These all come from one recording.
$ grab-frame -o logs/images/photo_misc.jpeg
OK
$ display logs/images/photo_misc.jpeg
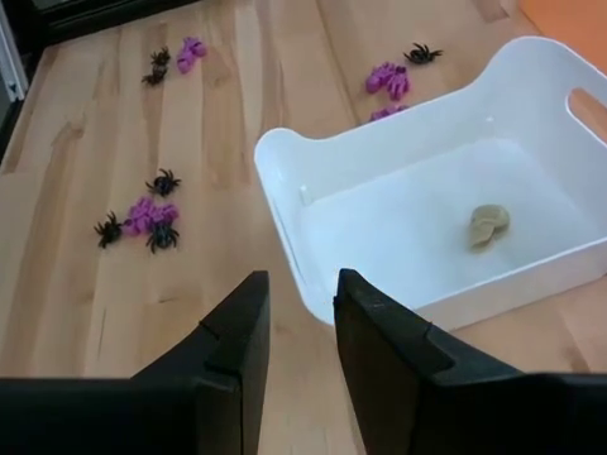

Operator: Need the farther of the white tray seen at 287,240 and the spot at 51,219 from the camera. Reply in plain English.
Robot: The farther one is the spot at 51,219.
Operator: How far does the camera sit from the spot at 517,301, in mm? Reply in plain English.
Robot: It's 239 millimetres away.
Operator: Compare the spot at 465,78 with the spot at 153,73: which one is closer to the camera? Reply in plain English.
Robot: That's the spot at 465,78.
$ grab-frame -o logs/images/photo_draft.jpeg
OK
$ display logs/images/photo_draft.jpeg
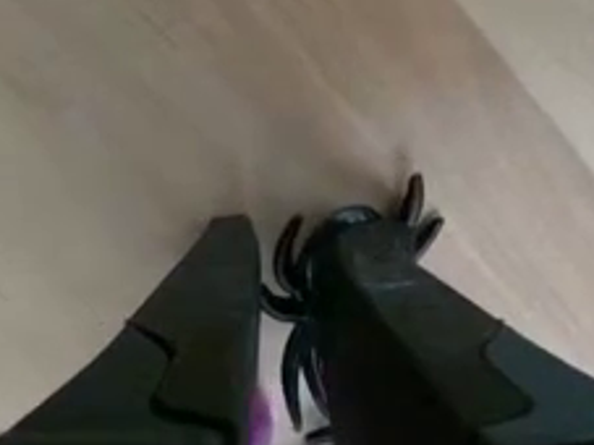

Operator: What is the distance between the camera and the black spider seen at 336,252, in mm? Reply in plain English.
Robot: It's 97 millimetres away.
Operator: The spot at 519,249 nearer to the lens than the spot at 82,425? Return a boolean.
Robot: false
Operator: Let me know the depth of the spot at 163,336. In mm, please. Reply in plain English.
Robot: Depth: 73 millimetres.
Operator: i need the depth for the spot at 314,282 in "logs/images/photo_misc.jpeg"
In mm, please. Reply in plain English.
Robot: About 278 millimetres from the camera.
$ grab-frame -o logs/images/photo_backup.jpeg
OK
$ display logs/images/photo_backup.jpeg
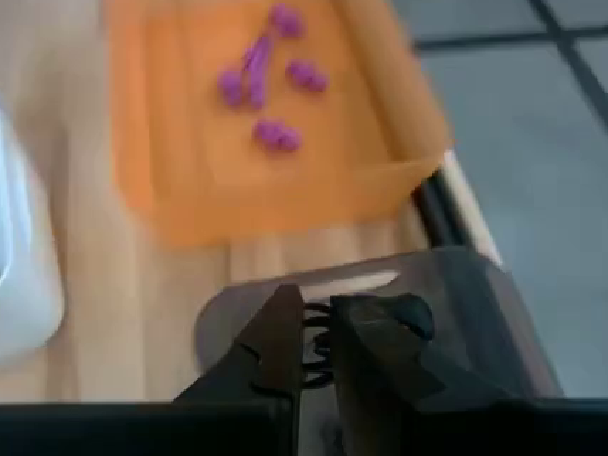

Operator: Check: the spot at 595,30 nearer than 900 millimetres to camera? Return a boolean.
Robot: false
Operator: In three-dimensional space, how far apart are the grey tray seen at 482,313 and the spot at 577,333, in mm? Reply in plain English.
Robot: The distance is about 1173 millimetres.
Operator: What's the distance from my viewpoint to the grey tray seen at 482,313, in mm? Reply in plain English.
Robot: 203 millimetres, roughly.
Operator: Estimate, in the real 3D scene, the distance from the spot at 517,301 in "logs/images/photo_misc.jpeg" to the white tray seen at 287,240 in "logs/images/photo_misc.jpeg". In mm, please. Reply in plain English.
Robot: They're about 133 millimetres apart.
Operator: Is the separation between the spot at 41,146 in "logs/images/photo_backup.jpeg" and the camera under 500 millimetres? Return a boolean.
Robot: true
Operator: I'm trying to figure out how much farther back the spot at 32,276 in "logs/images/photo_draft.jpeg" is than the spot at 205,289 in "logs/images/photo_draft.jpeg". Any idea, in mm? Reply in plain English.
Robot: Around 22 millimetres deeper.
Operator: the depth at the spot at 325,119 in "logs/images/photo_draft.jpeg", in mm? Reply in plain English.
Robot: Somewhere near 101 millimetres.
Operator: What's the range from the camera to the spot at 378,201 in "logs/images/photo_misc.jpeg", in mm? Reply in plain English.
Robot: Looks like 307 millimetres.
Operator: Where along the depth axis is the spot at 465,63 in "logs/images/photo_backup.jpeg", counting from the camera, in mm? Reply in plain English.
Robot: It's about 1625 millimetres away.
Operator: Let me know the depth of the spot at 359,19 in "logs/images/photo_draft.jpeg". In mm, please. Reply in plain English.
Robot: Estimated at 95 millimetres.
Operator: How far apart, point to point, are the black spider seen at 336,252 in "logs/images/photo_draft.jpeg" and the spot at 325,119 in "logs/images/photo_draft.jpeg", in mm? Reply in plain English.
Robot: Roughly 16 millimetres.
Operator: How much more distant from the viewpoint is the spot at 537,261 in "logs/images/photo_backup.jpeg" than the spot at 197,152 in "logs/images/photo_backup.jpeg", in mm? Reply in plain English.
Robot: Approximately 945 millimetres.
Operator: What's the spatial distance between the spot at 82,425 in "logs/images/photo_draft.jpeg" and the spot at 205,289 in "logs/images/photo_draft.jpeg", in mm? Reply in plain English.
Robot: I'd say 25 millimetres.
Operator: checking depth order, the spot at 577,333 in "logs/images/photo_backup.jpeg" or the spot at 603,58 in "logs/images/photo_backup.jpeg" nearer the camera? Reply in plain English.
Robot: Should be the spot at 577,333 in "logs/images/photo_backup.jpeg".
